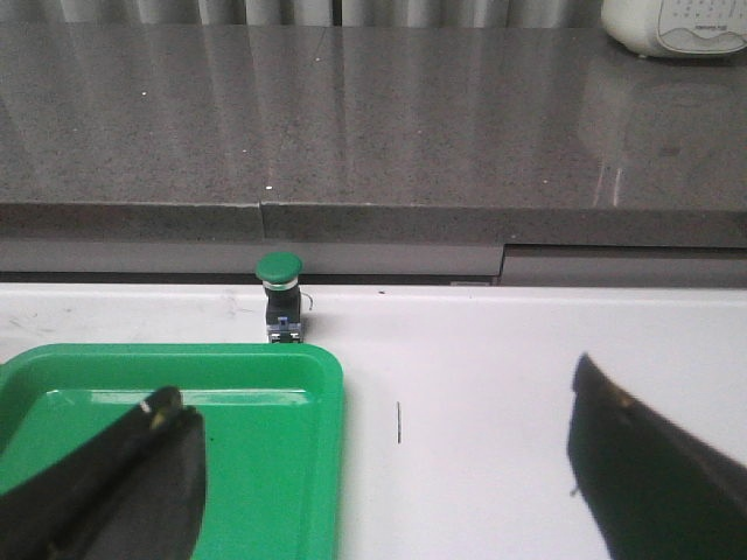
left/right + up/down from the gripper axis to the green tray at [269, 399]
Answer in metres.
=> Left by 0.084 m, down by 0.184 m
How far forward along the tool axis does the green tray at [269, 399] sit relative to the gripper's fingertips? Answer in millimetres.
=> 286 mm
